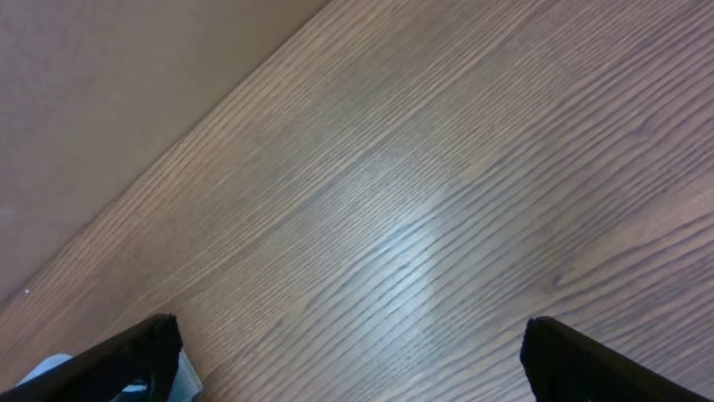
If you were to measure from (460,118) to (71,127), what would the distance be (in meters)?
0.394

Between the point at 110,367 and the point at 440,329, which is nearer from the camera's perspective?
the point at 110,367

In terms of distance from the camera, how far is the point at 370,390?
1.206 ft

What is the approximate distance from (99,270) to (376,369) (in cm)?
37.6

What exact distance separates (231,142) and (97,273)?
251mm

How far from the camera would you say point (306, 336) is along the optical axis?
39.1 centimetres

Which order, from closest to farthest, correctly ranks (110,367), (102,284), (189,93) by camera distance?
1. (110,367)
2. (189,93)
3. (102,284)

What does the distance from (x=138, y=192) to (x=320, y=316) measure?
287 mm

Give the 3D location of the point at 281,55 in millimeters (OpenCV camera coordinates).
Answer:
(-89, -173, 436)

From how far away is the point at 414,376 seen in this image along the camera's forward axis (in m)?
0.359

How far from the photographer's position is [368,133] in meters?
0.397

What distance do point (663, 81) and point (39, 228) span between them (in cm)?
69.0

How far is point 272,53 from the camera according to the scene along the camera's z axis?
43.8cm

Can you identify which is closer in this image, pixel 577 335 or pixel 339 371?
pixel 577 335

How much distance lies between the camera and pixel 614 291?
0.323 meters

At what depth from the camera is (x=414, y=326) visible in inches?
14.32

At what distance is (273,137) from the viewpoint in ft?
1.399

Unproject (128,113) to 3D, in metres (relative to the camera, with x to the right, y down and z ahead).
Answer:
(-0.246, -0.094, 0.393)

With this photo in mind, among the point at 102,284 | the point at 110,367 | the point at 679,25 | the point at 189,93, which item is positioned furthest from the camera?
the point at 102,284

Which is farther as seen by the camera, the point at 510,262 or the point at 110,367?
the point at 510,262

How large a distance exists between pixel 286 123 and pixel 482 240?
24.7cm

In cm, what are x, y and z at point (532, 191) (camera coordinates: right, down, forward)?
(16.5, -0.9, 34.9)

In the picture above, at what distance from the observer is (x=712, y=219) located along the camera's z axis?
0.311 meters
